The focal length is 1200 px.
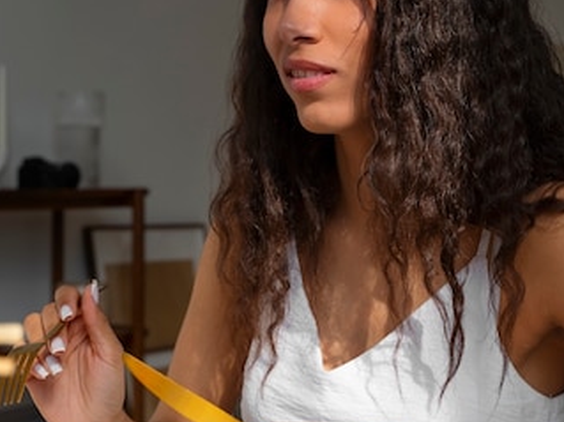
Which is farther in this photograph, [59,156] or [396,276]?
[59,156]

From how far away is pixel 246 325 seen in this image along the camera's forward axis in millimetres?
1668

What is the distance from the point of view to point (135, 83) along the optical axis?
4433mm

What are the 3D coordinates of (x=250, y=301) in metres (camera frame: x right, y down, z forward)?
(-0.04, 0.12, 1.65)

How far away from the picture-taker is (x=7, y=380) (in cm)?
120

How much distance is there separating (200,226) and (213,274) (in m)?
3.00

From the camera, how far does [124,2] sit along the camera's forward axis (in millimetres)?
4382

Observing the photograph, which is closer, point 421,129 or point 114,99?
point 421,129

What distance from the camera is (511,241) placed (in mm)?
1418

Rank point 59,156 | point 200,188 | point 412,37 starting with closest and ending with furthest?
point 412,37 < point 59,156 < point 200,188

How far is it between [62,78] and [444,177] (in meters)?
2.87

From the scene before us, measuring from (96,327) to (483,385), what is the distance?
0.50m

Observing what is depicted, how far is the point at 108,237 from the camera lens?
14.0 ft

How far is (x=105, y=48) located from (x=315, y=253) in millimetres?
2798

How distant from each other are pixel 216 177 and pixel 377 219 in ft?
10.5

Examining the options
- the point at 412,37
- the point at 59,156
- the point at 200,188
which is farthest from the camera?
the point at 200,188

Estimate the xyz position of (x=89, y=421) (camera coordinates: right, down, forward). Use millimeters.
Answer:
(-222, 243, 1368)

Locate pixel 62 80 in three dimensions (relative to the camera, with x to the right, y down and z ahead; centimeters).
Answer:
(-77, -46, 415)

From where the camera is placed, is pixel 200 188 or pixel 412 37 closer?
pixel 412 37

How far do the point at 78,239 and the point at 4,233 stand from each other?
340 millimetres

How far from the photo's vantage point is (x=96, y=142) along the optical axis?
398cm

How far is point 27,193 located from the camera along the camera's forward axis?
3.54 m

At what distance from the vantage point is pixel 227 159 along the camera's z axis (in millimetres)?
1817
